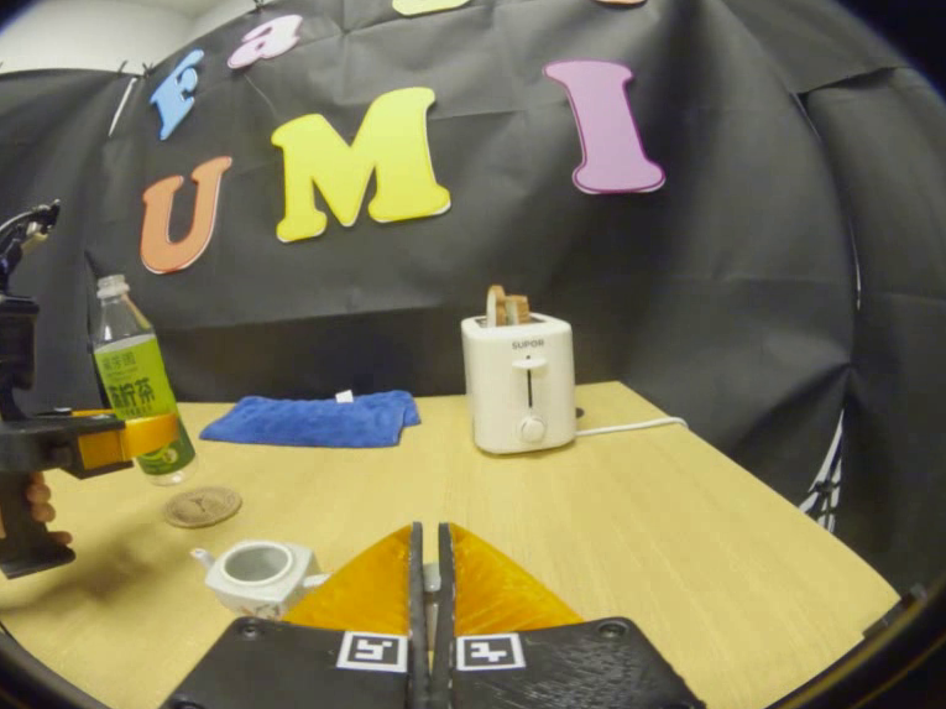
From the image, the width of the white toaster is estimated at 122 millimetres.
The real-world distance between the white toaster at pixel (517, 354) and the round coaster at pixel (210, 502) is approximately 375 millimetres.
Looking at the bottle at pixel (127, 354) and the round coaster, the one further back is the round coaster.
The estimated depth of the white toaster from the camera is 413 millimetres.
